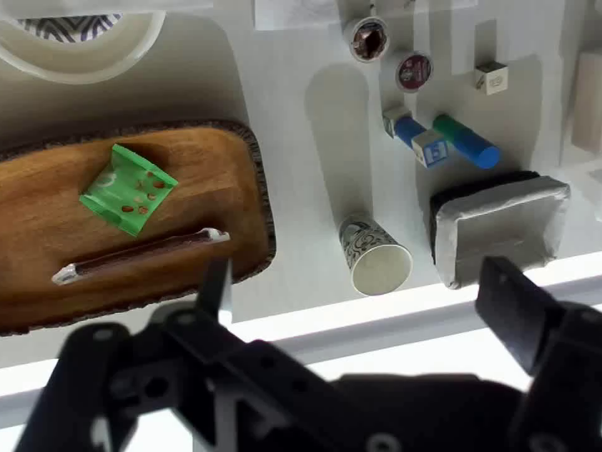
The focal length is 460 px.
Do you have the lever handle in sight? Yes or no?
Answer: no
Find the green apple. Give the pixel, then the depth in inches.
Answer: I can't see the green apple here.
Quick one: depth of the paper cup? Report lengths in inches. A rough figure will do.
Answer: 25 inches
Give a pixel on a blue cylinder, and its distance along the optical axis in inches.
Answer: (407,129), 23 inches
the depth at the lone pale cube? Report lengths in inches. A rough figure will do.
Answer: 24 inches
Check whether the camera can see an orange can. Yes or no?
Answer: no
